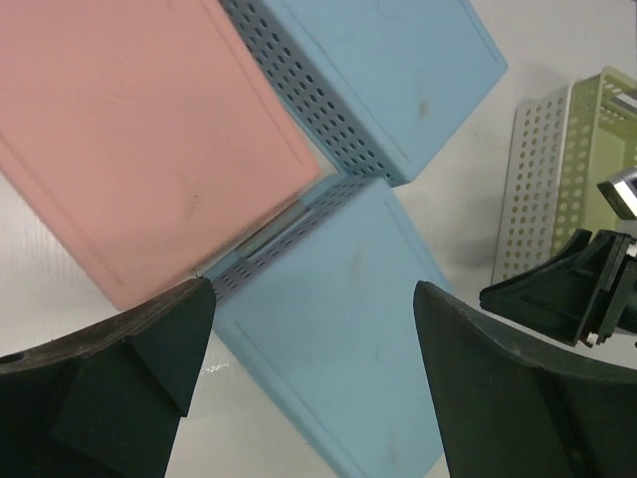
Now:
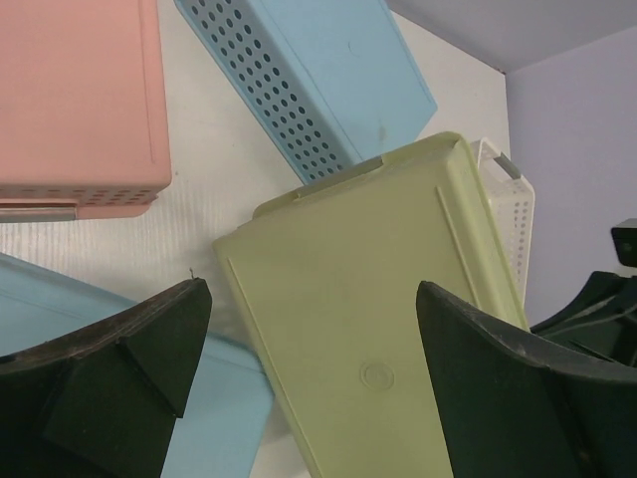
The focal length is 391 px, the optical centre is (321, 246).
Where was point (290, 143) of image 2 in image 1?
[318, 130]
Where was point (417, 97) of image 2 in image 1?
[478, 56]
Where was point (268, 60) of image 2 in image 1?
[278, 41]
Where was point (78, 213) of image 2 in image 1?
hidden
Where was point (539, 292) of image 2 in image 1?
out of view
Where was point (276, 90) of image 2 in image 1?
[293, 73]
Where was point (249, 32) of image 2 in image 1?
[255, 13]
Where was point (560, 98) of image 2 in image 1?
out of view
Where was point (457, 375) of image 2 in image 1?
on the gripper
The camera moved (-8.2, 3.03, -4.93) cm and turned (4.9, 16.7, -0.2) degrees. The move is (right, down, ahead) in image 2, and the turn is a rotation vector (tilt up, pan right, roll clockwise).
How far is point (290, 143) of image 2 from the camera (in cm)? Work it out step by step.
Match in image 1: (318, 130)
Lens distortion: small
Without the rotation = (318, 130) rotated by (-4.9, -16.7, 0.2) degrees = (202, 161)
Parallax in x = 202 - 290 = -88 px
Pixels from centre = 202 - 321 = -119 px
Depth = (focal length * move right - pixels from centre * move ahead) / parallax = (391 * (-8.2) - (-119) * (-4.93)) / (-88) = (-3206.2 - 586.67) / (-88) = -3792.87 / (-88) = 43.1 cm
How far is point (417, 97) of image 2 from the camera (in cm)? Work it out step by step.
Match in image 1: (478, 56)
Lens distortion: small
Without the rotation = (478, 56) rotated by (-4.9, -16.7, 0.2) degrees = (354, 107)
Parallax in x = 354 - 417 = -63 px
Pixels from centre = 354 - 321 = 33 px
Depth = (focal length * move right - pixels from centre * move ahead) / parallax = (391 * (-8.2) - 33 * (-4.93)) / (-63) = (-3206.2 - (-162.69)) / (-63) = -3043.51 / (-63) = 48.3 cm
